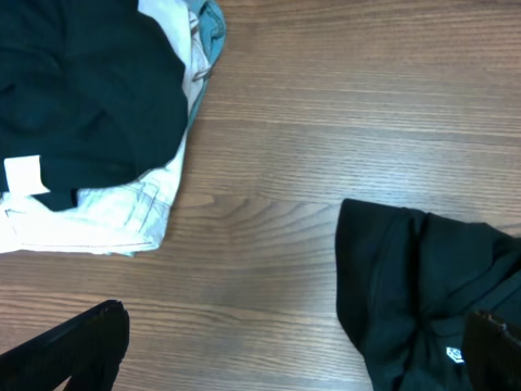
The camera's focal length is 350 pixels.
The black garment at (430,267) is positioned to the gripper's right.
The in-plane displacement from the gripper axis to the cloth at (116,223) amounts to 6 inches to the left and 3 inches down.
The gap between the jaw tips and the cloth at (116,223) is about 11 inches.
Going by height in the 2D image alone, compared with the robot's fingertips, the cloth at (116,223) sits higher.
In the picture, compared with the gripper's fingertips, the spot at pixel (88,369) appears lower.
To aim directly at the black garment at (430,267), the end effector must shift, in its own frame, down.
